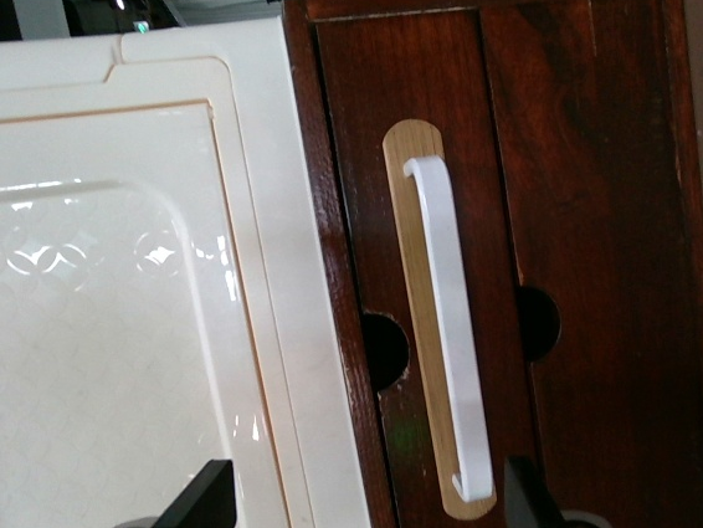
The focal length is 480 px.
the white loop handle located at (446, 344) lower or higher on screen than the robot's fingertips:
higher
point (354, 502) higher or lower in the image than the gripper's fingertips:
lower
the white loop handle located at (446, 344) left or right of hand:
right
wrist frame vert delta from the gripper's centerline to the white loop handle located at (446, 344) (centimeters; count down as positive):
-1.9
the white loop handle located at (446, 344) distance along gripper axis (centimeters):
5.3
